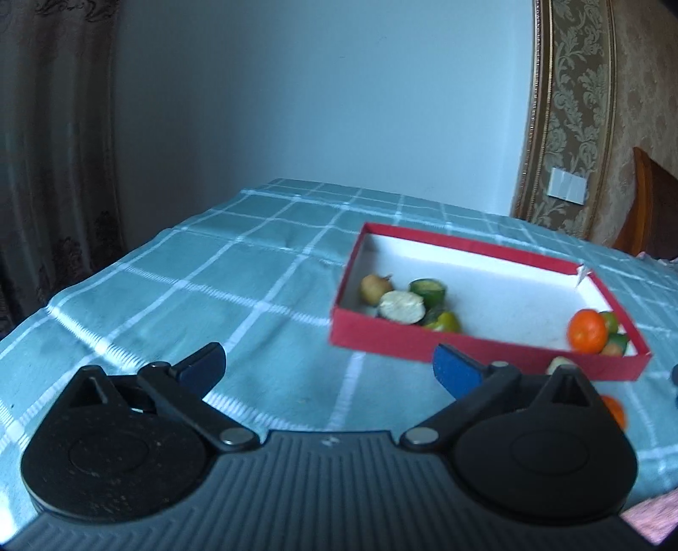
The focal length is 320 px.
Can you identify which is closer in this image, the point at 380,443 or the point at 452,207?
the point at 380,443

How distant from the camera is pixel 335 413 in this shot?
0.176 meters

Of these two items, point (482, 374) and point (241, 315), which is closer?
point (482, 374)

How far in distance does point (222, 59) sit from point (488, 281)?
84.4cm

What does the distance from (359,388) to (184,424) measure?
0.152 m

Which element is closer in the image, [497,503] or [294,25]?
[497,503]

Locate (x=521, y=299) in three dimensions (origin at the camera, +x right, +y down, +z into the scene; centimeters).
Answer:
(21.5, 3.5, 30.6)

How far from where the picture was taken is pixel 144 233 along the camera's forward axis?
90.7 centimetres

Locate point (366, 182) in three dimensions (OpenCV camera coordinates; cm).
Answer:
(10.5, -24.2, 85.8)

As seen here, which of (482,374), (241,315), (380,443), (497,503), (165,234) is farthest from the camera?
(165,234)

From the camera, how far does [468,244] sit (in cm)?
36.0

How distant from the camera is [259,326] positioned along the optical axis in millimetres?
242

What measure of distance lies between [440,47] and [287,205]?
65.0 centimetres

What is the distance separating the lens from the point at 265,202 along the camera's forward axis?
1.763ft

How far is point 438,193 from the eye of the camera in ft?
2.851

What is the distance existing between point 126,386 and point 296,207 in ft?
1.531

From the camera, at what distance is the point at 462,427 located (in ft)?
0.210

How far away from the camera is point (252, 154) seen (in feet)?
2.701

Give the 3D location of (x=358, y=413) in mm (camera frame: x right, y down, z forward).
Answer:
(18, 88, 178)

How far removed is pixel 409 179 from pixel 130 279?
0.764 meters

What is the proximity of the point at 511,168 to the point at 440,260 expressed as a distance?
2.148 feet

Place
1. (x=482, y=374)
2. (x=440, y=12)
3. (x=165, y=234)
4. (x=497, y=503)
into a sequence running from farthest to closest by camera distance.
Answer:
(x=440, y=12) > (x=165, y=234) > (x=482, y=374) > (x=497, y=503)

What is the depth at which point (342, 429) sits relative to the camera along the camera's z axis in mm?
165
